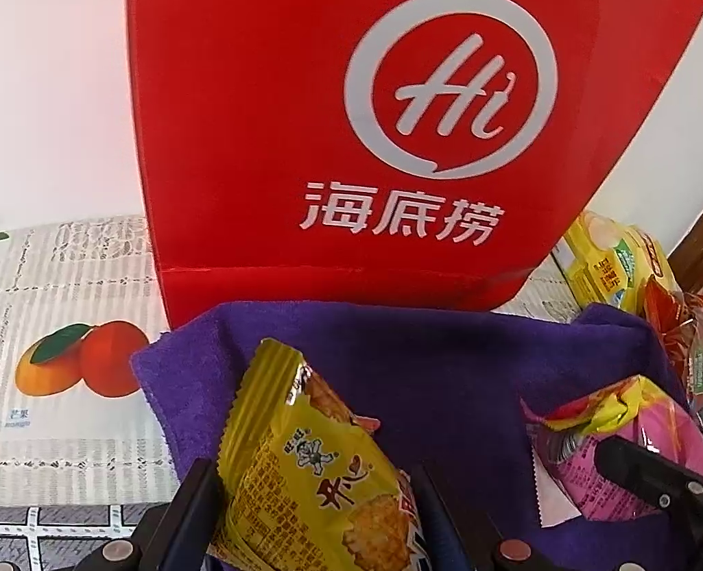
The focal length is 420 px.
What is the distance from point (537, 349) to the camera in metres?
0.249

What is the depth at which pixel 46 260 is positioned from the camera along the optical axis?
231mm

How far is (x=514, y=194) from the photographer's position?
0.188 metres

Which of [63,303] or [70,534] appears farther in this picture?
[63,303]

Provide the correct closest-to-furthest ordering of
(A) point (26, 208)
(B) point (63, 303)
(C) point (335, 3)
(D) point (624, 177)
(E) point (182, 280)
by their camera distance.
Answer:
1. (C) point (335, 3)
2. (E) point (182, 280)
3. (B) point (63, 303)
4. (A) point (26, 208)
5. (D) point (624, 177)

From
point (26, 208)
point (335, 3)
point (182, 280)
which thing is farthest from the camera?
point (26, 208)

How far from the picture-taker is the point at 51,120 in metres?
0.203

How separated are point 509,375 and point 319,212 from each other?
15.3 cm

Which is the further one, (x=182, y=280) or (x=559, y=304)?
(x=559, y=304)

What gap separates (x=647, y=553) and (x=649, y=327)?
0.168m

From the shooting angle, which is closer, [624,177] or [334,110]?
[334,110]

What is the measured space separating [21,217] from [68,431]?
179 millimetres

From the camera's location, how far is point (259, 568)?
83mm

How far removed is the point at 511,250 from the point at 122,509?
23.7 cm

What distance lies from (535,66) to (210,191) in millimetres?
135

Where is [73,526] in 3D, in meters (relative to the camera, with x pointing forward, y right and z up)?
(0.134, -0.124, -0.103)

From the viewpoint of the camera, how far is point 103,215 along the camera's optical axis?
0.879 ft

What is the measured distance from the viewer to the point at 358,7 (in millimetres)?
110

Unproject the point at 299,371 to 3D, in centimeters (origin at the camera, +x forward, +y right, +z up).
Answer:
(9.0, -1.1, -1.9)

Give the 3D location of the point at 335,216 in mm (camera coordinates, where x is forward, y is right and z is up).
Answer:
(183, -7, 30)

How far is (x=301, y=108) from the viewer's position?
0.452ft

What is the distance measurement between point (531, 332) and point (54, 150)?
32.7 centimetres

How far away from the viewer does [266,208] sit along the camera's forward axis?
17.2cm
